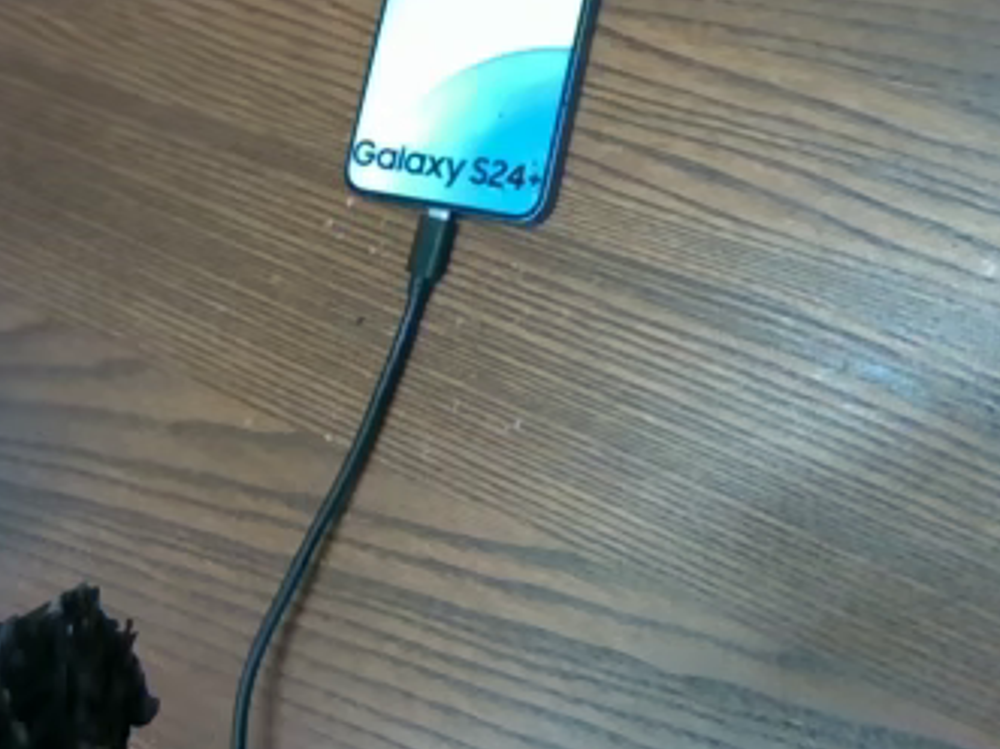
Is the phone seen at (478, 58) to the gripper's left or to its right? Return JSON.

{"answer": "left"}

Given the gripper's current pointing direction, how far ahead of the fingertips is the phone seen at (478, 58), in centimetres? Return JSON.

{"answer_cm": 25.1}

